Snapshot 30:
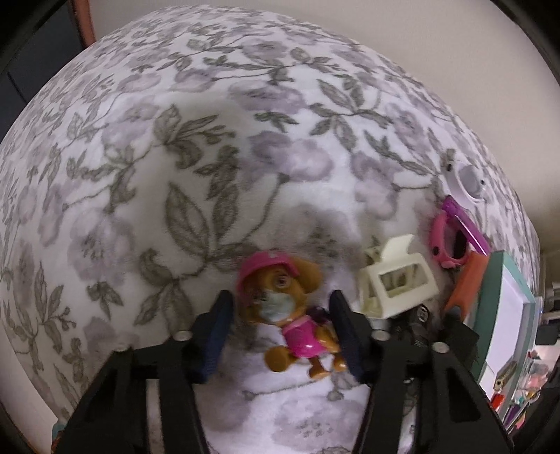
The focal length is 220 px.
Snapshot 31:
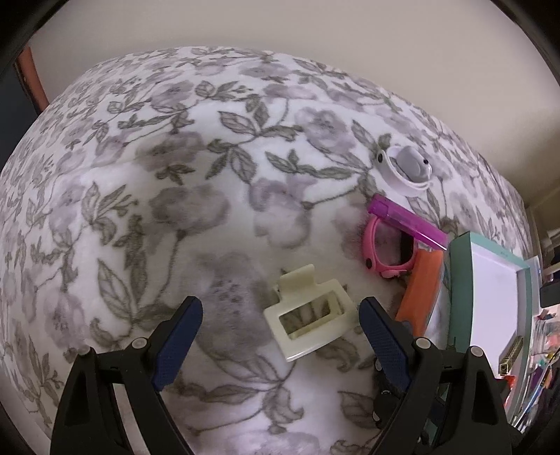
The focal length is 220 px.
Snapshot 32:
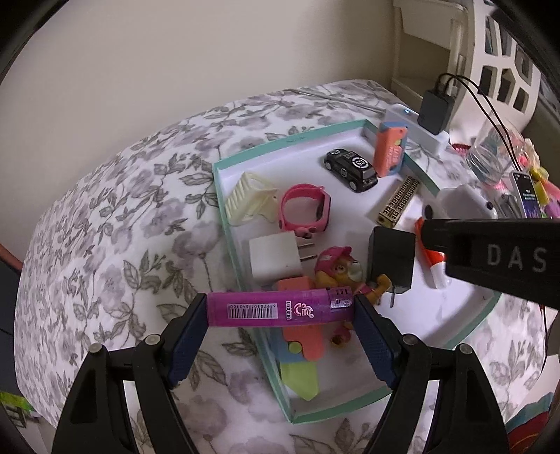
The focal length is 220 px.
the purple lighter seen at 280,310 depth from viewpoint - 10.6 cm
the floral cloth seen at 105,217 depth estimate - 30.2 cm
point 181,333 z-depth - 7.6 cm
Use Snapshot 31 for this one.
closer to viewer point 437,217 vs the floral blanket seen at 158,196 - the floral blanket seen at 158,196
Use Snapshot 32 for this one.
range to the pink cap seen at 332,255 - 16.2 cm
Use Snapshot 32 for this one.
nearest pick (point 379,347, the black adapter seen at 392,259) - point 379,347
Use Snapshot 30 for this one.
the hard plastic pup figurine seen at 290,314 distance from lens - 9.9 cm
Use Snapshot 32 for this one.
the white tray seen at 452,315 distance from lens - 14.8 cm
